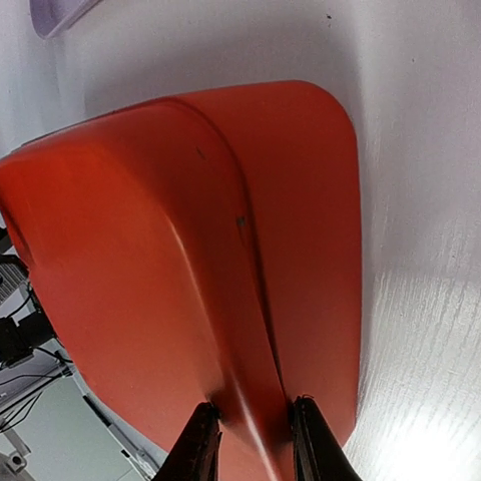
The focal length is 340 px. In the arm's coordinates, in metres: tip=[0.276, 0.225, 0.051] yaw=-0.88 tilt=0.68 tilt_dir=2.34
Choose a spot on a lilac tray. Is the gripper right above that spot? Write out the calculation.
Lilac tray: at (53, 15)
Going straight down, the gripper lands at: (254, 416)
Offset right in the picture ≈ -0.217 m
Offset up in the picture ≈ 0.144 m
Picture right, in the arm's axes = (cos(yaw), sin(yaw)) = (cos(-0.88), sin(-0.88)) = (0.637, -0.771)
Picture up, in the arm's axes = (-sin(yaw), cos(yaw)) = (0.771, 0.637)
Move = offset right · picture right + offset up · picture up = -0.217 · (0.637, -0.771) + 0.144 · (0.771, 0.637) = (-0.027, 0.259) m
Goal = tip + move = (0.276, 0.225) + (-0.027, 0.259) = (0.249, 0.484) m
Distance to move = √((-0.027)² + 0.259²) = 0.260 m
Lined up (within 0.02 m)? 0.260 ≥ 0.02, so no
